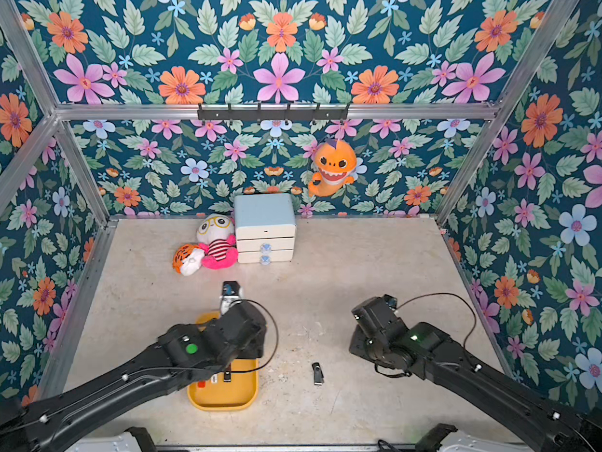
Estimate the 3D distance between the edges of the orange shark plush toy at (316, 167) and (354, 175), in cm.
10.9
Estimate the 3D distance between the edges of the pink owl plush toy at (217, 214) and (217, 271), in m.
0.185
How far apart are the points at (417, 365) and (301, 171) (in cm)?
71.6
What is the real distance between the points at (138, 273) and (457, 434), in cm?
89.1
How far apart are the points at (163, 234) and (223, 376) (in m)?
0.534
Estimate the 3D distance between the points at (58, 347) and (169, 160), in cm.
62.7
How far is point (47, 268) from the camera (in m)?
0.959
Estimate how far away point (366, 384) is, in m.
0.877
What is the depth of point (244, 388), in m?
0.861
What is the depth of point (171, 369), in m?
0.486
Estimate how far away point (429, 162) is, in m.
1.105
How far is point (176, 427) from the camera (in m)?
0.817
